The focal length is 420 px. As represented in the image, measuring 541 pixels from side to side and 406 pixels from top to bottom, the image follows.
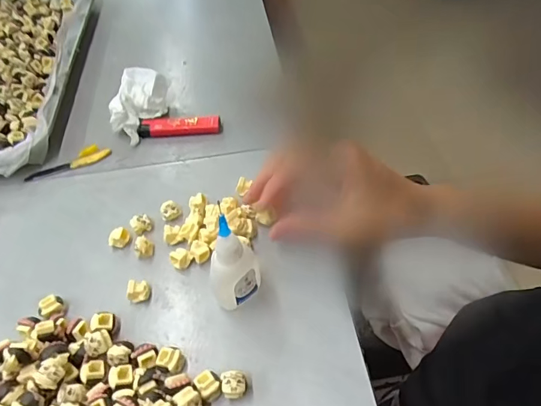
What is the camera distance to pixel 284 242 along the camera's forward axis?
1.041ft

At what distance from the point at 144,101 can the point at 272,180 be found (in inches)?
7.40

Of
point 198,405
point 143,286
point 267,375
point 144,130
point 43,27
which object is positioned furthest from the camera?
point 43,27

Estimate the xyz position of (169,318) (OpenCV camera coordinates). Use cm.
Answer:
(-7.1, 8.2, 29.7)

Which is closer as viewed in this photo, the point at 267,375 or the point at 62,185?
the point at 267,375

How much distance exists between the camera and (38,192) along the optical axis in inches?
14.83

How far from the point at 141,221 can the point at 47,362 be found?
120 millimetres

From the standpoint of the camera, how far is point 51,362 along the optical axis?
25.6 cm

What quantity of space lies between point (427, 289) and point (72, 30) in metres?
0.677

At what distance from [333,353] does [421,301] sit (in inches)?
21.31

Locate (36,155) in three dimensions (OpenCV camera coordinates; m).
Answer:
(-0.217, -0.044, 0.390)

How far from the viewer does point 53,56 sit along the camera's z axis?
1.562 feet

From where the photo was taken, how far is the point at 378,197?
0.298 metres

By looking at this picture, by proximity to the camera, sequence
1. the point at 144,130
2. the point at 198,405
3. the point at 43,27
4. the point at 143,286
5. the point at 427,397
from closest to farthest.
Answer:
1. the point at 198,405
2. the point at 143,286
3. the point at 427,397
4. the point at 144,130
5. the point at 43,27

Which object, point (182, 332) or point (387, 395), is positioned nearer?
point (182, 332)

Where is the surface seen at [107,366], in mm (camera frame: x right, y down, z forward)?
(-104, 104, 268)

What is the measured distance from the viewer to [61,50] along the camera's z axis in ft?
1.580

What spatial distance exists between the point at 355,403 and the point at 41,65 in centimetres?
46.1

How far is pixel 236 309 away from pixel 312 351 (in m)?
0.060

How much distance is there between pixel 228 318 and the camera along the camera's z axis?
29.4 cm

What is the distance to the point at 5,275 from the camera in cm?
32.6

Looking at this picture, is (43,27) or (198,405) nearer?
(198,405)

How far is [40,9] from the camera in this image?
0.561m
